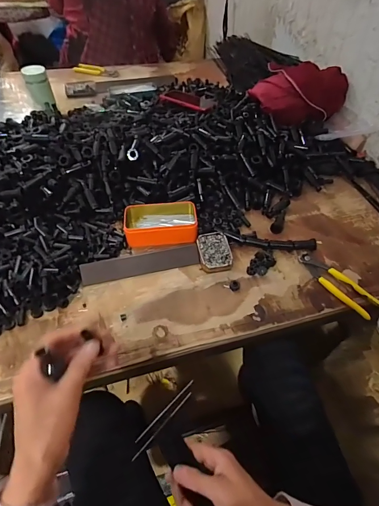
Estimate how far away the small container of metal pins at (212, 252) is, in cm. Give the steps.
Opposite edges: (211, 232), (218, 271)
Physical size ≈ 7.9 cm
Size in pixels = √((218 − 211)² + (271 − 232)²) = 40 px
Focal length ≈ 330 px
Distance from the camera = focal length × physical size / size in pixels = 330 × 7.9 / 40 = 65.2 cm
